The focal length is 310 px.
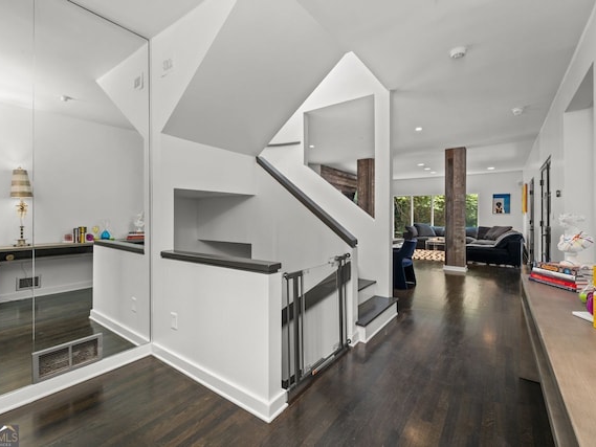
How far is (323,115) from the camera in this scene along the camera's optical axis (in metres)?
5.13

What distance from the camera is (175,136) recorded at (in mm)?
2726

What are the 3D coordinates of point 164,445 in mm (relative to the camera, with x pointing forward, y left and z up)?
(1653, 729, -1216)

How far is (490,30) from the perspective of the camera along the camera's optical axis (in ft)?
9.15

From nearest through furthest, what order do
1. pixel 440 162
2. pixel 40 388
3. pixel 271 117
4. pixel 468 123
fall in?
1. pixel 40 388
2. pixel 271 117
3. pixel 468 123
4. pixel 440 162

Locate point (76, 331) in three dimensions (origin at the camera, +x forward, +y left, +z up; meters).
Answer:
(2.36, 1.75, -0.85)

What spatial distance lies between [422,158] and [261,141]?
663cm

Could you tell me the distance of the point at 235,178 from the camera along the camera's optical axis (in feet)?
11.2

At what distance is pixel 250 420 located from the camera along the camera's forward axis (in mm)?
1884

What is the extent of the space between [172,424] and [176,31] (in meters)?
2.89

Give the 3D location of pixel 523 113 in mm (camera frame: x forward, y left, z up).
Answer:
(5066, -3625, 1772)

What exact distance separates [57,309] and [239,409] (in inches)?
62.7

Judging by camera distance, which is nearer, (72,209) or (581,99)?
(72,209)

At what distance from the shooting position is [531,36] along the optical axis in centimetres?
290

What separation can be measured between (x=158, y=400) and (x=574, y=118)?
4.96m

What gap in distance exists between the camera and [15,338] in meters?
2.07

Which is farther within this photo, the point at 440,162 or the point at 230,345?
the point at 440,162

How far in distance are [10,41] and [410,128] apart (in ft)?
18.3

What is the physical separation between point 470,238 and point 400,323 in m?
7.99

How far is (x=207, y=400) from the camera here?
2.07 meters

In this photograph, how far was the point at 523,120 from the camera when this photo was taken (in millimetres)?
5471

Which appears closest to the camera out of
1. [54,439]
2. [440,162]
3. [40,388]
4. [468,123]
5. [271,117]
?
[54,439]

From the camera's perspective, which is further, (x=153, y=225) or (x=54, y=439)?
(x=153, y=225)
